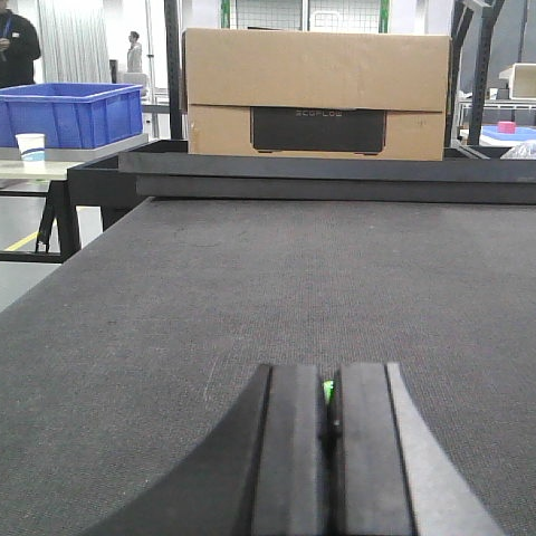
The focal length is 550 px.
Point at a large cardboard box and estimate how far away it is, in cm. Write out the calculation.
Location: (315, 89)
Edge pixels: (186, 90), (444, 97)
Size in pixels = √((444 − 186)² + (97 − 90)²) = 258 px
Real size ≈ 43.1 cm
Distance from the camera = focal length × real size / size in pixels = 550 × 43.1 / 258 = 91.9 cm
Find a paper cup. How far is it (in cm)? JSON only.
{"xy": [30, 146], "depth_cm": 134.7}
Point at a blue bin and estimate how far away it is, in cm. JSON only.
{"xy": [57, 112], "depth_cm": 139.5}
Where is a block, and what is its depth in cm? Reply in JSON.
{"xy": [326, 391], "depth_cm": 10.0}
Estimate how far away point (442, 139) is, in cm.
102.4
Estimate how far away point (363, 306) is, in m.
0.554
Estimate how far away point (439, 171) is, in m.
0.949
